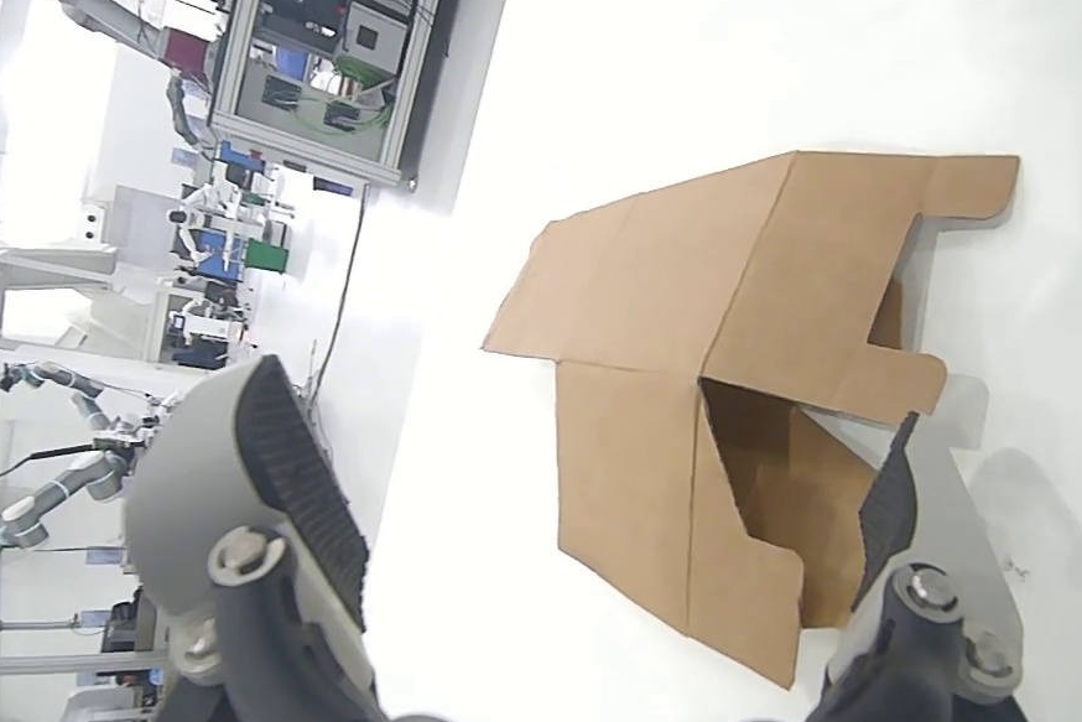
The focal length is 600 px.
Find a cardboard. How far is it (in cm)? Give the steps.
Pixel: (693, 311)
Edge pixels: (620, 589), (802, 151)
Apparent span = √((802 − 620)² + (589 − 151)²) = 474 px
Real span ≈ 15.5 cm
Depth = focal length × real span / apparent span = 600 × 15.5 / 474 = 19.6 cm
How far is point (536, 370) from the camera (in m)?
0.349
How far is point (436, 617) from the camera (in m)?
0.425
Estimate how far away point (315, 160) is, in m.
2.744
